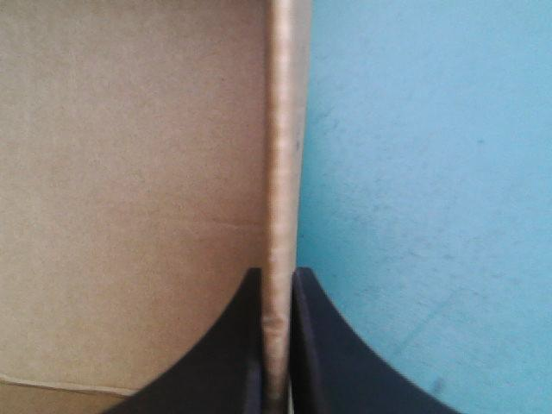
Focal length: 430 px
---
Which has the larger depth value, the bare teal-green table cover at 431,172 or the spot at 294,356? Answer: bare teal-green table cover at 431,172
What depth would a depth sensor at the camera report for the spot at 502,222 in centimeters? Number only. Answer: 25.1
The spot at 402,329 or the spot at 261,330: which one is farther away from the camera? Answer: spot at 402,329
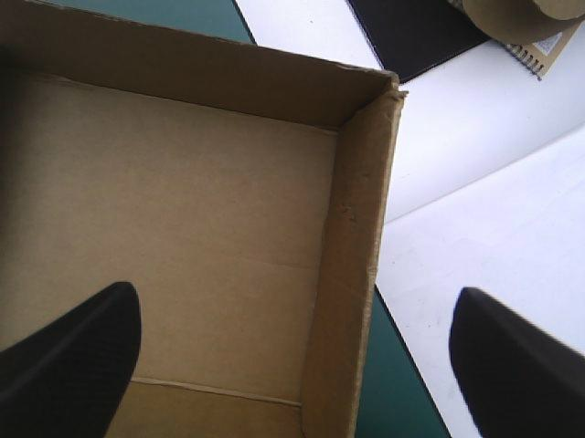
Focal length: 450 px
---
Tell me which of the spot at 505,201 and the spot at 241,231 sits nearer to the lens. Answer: spot at 241,231
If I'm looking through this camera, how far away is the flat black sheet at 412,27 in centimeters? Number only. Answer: 45.5
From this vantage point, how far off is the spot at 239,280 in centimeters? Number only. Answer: 29.5
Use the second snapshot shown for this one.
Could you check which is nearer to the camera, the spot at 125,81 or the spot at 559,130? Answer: spot at 125,81
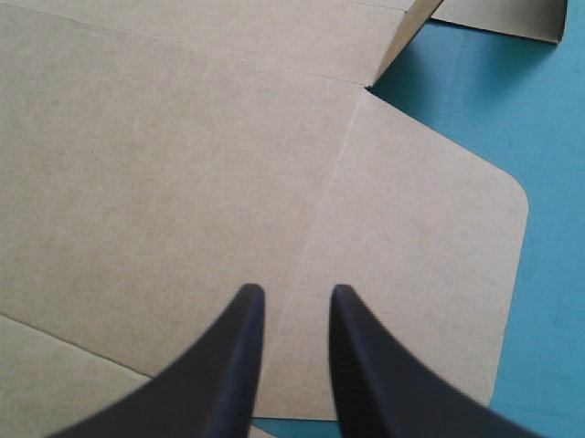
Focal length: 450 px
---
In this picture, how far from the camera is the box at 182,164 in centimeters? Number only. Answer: 26.7
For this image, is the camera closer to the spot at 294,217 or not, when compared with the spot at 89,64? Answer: Yes.
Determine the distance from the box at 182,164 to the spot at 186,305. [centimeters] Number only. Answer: 8.5
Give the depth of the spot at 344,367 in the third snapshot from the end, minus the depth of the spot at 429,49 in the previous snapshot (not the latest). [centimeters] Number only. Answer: -38.1
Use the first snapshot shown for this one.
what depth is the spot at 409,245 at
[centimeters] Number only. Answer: 25.6
